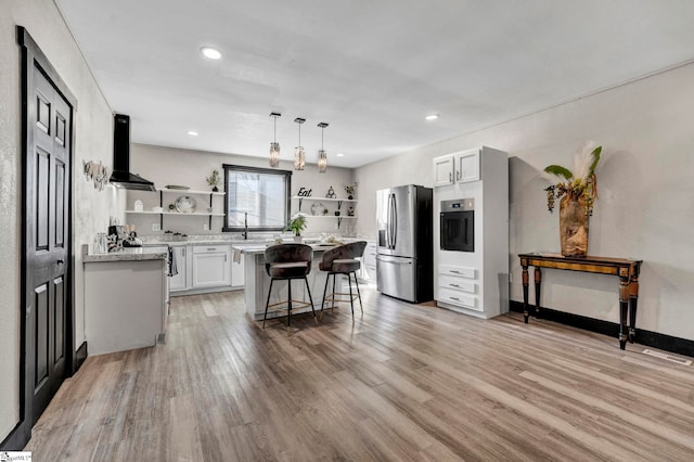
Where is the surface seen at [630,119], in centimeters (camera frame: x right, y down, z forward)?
(291, -114, 322)

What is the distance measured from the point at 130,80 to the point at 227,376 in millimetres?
3042

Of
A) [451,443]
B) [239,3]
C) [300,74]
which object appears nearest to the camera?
[451,443]

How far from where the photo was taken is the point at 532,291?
160 inches

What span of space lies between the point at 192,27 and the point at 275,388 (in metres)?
2.74

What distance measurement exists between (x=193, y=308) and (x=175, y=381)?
235cm

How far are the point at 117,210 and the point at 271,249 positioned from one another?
2.82 metres

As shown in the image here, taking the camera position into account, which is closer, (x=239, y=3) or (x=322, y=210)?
(x=239, y=3)

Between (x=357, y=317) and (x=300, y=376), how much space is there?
1688 millimetres

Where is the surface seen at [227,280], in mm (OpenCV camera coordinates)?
(-2156, 888, 5645)

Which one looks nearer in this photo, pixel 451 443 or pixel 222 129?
pixel 451 443

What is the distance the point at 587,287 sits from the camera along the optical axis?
356 centimetres

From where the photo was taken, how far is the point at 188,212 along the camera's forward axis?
583cm

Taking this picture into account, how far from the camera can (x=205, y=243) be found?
548cm

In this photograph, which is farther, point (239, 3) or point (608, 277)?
point (608, 277)

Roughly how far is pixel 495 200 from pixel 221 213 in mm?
4896

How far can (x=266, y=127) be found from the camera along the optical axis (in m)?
4.64

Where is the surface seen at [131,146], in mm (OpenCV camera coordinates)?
(-3790, -1480, 5523)

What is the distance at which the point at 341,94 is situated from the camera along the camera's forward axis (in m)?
3.52

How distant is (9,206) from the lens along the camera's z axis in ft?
5.12

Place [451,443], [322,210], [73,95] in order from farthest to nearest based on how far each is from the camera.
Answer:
[322,210]
[73,95]
[451,443]

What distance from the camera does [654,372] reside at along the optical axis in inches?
100

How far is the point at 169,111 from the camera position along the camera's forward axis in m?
4.00
